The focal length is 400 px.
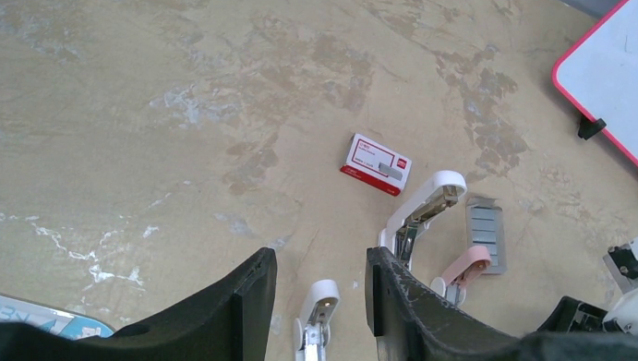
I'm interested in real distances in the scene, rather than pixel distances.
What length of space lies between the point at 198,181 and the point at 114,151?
7.3 centimetres

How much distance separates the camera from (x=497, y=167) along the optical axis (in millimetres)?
471

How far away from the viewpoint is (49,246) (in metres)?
0.320

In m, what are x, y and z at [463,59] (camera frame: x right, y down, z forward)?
(0.184, -0.154, 0.497)

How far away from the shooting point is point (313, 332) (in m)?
0.337

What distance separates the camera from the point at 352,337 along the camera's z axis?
37.0 centimetres

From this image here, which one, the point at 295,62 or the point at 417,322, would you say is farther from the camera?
the point at 295,62

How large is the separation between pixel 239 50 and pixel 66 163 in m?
0.187

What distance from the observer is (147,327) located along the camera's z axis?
0.075m

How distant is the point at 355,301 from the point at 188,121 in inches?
9.08

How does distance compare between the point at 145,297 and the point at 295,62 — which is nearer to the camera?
the point at 145,297

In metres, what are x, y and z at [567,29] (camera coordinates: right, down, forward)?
(0.376, -0.229, 0.575)

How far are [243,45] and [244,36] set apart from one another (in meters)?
0.011

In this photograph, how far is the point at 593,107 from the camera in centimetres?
49.5

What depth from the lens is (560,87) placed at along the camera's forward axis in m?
0.495

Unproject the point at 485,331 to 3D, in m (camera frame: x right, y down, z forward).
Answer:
(0.031, 0.028, 0.071)

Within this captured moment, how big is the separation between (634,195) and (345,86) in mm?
452

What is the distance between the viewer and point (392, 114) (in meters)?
0.445

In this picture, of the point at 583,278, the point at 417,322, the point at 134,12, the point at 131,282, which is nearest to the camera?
the point at 417,322

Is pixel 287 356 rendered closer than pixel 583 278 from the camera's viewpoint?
Yes

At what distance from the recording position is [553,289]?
45.2 centimetres

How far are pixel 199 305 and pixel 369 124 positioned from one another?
1.196 feet

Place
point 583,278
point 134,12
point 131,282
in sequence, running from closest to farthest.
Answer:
point 131,282, point 134,12, point 583,278
